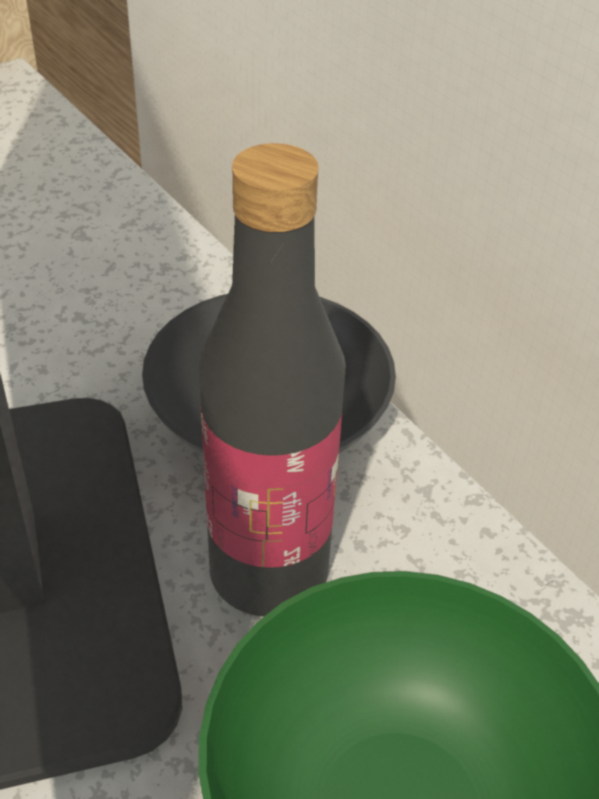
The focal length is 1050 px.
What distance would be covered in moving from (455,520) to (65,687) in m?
0.215

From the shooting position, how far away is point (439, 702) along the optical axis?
46.3 cm

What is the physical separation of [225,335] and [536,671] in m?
0.196

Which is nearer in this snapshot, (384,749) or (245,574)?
(384,749)

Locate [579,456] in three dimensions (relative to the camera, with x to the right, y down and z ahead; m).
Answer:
(0.179, 0.036, 0.669)

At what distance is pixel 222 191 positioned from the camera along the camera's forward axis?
939 millimetres

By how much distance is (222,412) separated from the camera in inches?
16.34

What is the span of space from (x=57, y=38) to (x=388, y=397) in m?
1.973

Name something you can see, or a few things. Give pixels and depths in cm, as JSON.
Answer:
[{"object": "bottle", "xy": [271, 393], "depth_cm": 40.2}]

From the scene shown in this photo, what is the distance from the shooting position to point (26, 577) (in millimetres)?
476

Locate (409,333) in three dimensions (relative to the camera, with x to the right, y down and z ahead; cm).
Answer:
(8.2, -4.9, 77.7)

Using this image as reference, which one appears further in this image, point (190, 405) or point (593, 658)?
point (190, 405)

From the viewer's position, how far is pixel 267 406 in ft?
1.328

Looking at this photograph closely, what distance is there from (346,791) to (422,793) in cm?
3.2

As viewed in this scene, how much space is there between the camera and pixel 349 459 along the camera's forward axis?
1.896ft

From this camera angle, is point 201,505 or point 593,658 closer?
point 593,658

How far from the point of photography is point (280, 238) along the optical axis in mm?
367

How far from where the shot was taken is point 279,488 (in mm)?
437
